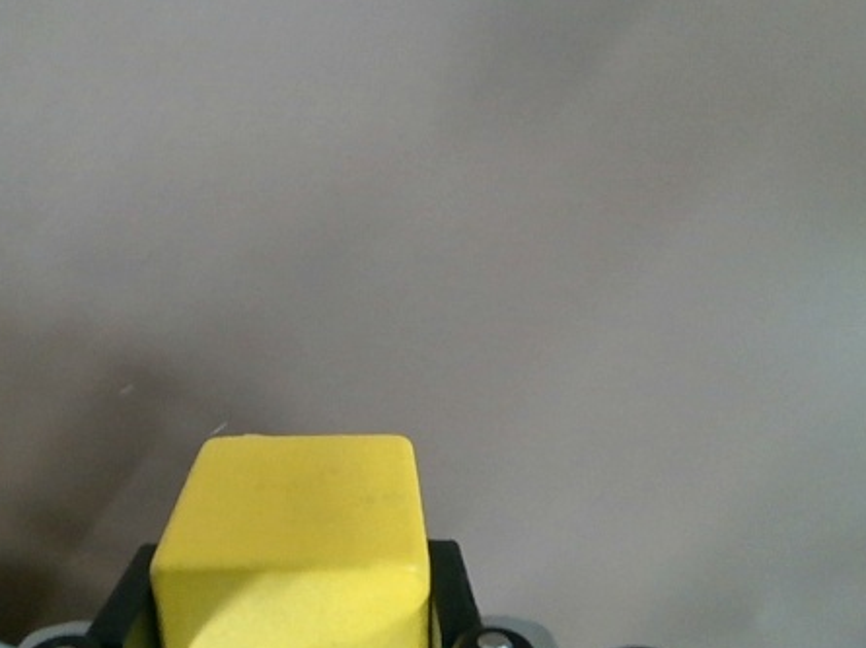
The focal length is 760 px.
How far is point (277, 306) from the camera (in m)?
0.398
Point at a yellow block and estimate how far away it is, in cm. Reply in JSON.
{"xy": [292, 555], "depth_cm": 13.7}
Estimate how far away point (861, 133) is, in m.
0.407
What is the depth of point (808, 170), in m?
0.411
